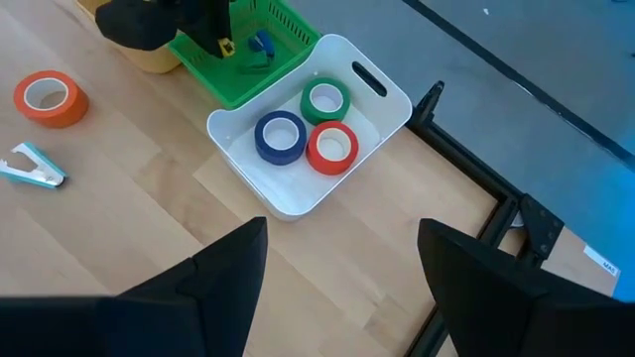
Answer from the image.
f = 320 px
Tell which is farther away: the spot at pixel column 365, row 320 or the spot at pixel column 233, row 252. Answer in JSON.

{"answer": "spot at pixel column 365, row 320"}

Quick one: the spot at pixel column 509, row 142 or the spot at pixel column 198, row 285, which is farther out from the camera? Answer in JSON.

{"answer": "spot at pixel column 509, row 142"}

If I drew a straight line from the spot at pixel column 83, row 245 to the staple remover at column 47, row 175, how long would it be? Measure in m. Answer in JSON.

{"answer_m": 0.086}

